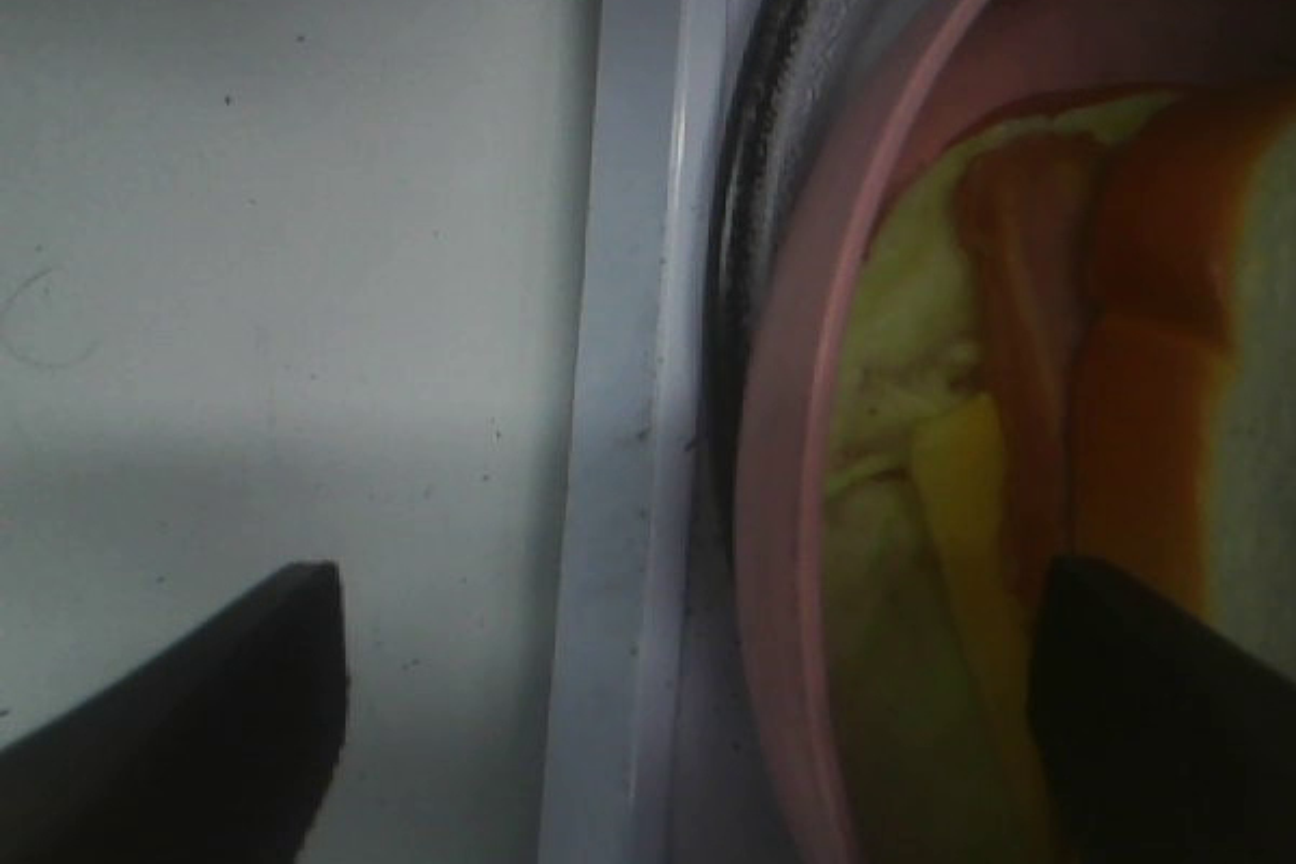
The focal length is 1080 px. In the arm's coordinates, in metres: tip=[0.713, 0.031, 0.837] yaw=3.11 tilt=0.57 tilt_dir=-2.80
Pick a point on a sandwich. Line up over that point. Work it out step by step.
Sandwich: pixel (1018, 528)
Where the gripper would land: (425, 456)
Error right in the image ≈ 0.064 m
Error up in the image ≈ 0.000 m
Image right, in the arm's axes = (cos(yaw), sin(yaw)) = (cos(3.11), sin(3.11)) = (-1.000, 0.032)
Image up, in the arm's axes = (-sin(yaw), cos(yaw)) = (-0.032, -1.000)
Move = error right · image right + error up · image up = 0.064 · (-1.000, 0.032) + 0.000 · (-0.032, -1.000) = (-0.064, 0.002) m
Goal = tip + move = (0.713, 0.031) + (-0.064, 0.002) = (0.649, 0.033) m
Distance to move = √((-0.064)² + 0.002²) = 0.064 m
Lined up before moving (within 0.02 m)? 0.064 ≥ 0.02, so no
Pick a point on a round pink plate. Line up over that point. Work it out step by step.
Round pink plate: pixel (778, 595)
Where the gripper would land: (425, 456)
Error right in the image ≈ 0.018 m
Error up in the image ≈ 0.000 m
Image right, in the arm's axes = (cos(yaw), sin(yaw)) = (cos(3.11), sin(3.11)) = (-1.000, 0.032)
Image up, in the arm's axes = (-sin(yaw), cos(yaw)) = (-0.032, -1.000)
Move = error right · image right + error up · image up = 0.018 · (-1.000, 0.032) + 0.000 · (-0.032, -1.000) = (-0.018, 0.001) m
Goal = tip + move = (0.713, 0.031) + (-0.018, 0.001) = (0.695, 0.032) m
Distance to move = √((-0.018)² + 0.001²) = 0.018 m
Lined up before moving (within 0.02 m)? 0.018 < 0.02, so yes
